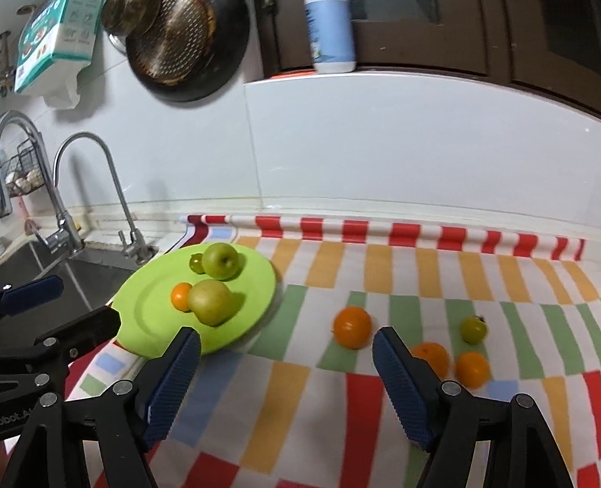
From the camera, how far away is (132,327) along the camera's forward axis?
0.925ft

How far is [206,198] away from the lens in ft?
1.591

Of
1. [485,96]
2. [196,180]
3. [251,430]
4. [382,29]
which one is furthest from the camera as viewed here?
[196,180]

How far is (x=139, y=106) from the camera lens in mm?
411

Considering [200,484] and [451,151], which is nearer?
[200,484]

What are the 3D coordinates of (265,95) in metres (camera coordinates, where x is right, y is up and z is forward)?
(-0.048, 0.213, 0.364)

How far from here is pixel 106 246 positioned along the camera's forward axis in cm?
52.7

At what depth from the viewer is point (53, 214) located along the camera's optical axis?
0.670 metres

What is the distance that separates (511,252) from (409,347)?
262 millimetres

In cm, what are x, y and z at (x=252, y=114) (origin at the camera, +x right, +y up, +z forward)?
(-6.8, 19.2, 38.4)

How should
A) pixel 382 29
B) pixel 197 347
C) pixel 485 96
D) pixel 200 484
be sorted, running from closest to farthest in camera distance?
pixel 197 347, pixel 200 484, pixel 485 96, pixel 382 29

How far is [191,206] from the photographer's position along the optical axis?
0.501 metres

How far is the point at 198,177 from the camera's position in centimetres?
46.6

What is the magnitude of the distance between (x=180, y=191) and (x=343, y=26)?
398mm

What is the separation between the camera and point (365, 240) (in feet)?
1.385

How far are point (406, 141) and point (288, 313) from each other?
0.895ft

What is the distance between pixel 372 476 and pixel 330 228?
0.336m

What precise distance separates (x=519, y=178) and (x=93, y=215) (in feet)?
2.958

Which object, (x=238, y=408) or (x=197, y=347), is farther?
(x=238, y=408)

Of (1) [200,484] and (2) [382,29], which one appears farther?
(2) [382,29]

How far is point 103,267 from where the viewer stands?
470mm

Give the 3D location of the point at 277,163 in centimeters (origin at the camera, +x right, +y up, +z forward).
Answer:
(-3.4, 12.3, 41.8)

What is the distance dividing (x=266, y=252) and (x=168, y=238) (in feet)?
0.720
